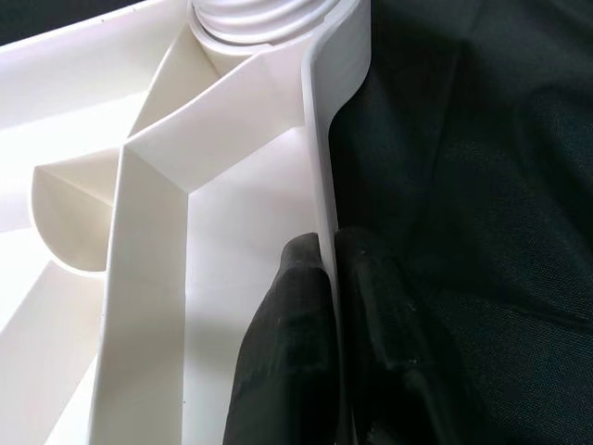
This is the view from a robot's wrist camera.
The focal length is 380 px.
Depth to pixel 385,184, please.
139 mm
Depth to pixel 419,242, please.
127 mm
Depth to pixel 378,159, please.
144 mm
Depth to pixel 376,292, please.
65 mm
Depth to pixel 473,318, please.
111 mm
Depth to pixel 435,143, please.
141 mm
